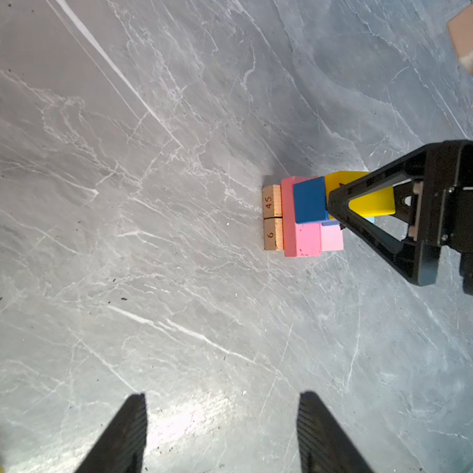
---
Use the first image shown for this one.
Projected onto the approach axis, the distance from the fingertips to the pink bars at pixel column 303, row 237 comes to 16.6 centimeters.
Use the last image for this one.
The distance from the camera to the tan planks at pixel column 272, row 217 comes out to 26.9 centimeters.
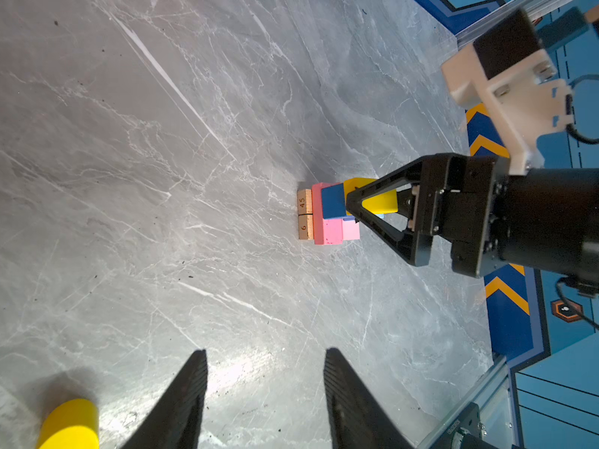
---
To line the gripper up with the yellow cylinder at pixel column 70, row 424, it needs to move 10.7 centimeters to the left.
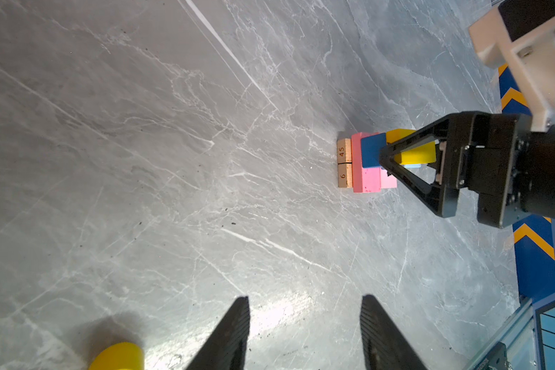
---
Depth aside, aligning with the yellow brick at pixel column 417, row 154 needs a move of 10.2 centimeters to the right and 0.6 centimeters up.
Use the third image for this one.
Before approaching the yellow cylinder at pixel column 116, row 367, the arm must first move 10.6 centimeters to the left and 6.5 centimeters down.
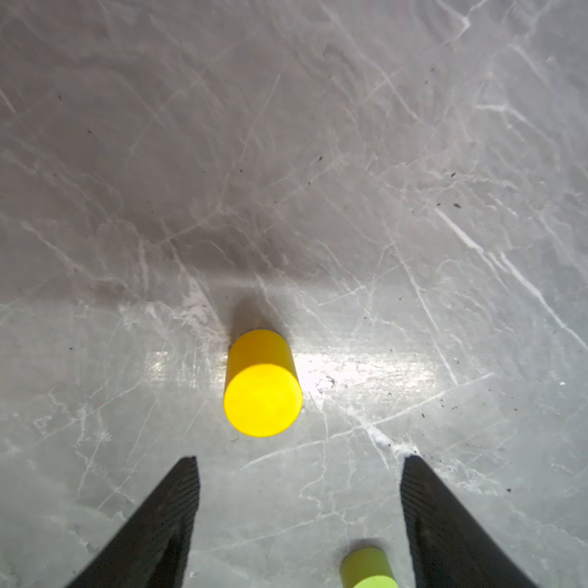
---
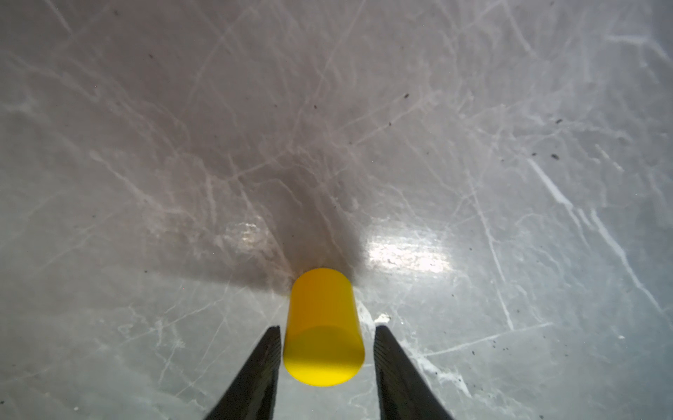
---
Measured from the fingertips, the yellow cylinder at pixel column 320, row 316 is 1.8 centimeters away.
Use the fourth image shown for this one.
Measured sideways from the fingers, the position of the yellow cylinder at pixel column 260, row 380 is 1.4 centimeters to the left.
